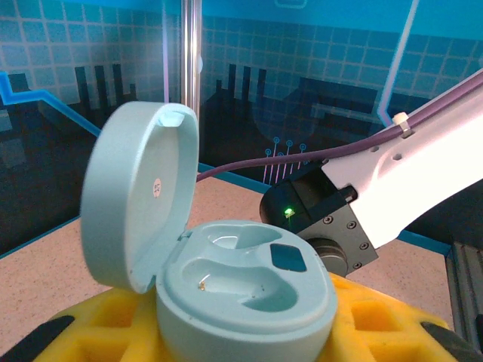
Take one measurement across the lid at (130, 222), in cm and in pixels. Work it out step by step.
True span ≈ 4.3 cm
Edges: (118, 287), (155, 102)
Span in pixels = √((155 - 118)² + (287 - 102)²) = 189 px
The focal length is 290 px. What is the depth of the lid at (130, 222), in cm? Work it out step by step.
Depth = focal length × true span / span in pixels = 290 × 4.3 / 189 = 6.6 cm
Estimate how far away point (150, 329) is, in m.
0.06
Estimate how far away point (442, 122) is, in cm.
18.3
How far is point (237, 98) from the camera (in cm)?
78.3
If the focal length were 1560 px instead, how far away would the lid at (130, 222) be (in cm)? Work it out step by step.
Depth = focal length × true span / span in pixels = 1560 × 4.3 / 189 = 35.5 cm
